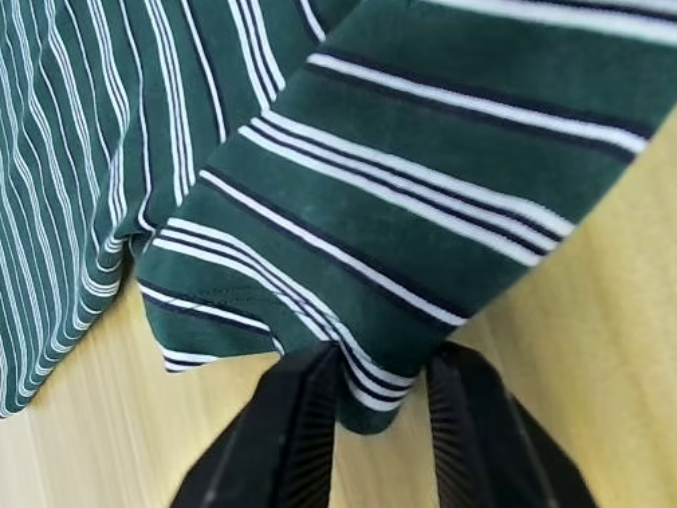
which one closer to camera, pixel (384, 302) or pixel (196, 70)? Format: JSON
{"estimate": "pixel (384, 302)"}
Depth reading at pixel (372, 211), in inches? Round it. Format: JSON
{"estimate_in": 3}
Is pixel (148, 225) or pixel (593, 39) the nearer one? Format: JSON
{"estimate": "pixel (593, 39)"}
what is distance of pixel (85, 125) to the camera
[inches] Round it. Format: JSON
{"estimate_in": 8}
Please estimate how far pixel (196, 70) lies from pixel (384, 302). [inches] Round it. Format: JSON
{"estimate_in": 4}
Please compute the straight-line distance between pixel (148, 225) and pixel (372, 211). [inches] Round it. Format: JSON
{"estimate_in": 5}
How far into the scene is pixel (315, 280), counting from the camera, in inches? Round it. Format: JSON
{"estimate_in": 4}
